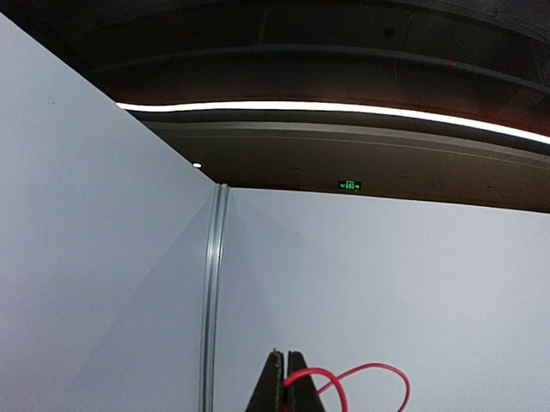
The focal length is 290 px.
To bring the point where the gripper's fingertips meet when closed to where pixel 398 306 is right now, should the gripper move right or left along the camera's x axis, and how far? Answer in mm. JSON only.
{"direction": "right", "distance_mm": 267}

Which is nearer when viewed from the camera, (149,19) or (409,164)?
(149,19)

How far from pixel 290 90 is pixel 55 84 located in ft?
8.152

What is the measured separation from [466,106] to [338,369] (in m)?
2.628

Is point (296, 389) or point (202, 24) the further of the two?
point (202, 24)

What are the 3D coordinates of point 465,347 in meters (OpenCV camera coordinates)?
(0.454, 0.328, 0.568)

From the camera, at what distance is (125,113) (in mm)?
325

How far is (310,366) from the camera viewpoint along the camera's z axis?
2.013 ft

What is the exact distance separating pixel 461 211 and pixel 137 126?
703 mm

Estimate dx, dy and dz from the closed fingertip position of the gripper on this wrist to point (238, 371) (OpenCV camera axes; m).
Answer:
(-0.108, 0.328, 0.538)

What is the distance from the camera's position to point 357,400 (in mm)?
583

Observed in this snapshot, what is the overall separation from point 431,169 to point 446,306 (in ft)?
9.372

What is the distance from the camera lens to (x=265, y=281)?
658 millimetres

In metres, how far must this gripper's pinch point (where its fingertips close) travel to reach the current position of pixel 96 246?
0.299

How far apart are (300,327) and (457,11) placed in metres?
2.208

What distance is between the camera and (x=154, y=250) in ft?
1.408

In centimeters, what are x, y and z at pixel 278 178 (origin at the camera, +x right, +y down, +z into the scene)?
(-5.8, -50.5, 393.8)

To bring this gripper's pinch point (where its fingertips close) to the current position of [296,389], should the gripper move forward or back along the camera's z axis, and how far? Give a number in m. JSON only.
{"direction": "back", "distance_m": 0.025}

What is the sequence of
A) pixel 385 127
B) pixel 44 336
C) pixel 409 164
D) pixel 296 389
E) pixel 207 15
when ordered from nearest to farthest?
pixel 296 389 → pixel 44 336 → pixel 207 15 → pixel 385 127 → pixel 409 164

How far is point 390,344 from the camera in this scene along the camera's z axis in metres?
0.598

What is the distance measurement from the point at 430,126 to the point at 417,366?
8.326 ft

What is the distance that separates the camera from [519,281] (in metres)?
0.569

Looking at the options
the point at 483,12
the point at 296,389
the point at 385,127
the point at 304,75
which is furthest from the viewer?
the point at 385,127

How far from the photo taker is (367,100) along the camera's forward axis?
221.2 centimetres

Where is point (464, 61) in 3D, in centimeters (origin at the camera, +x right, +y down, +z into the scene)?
(163.5, -137.9, 199.1)

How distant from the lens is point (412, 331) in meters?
0.595

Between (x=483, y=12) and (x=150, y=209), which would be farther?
(x=483, y=12)
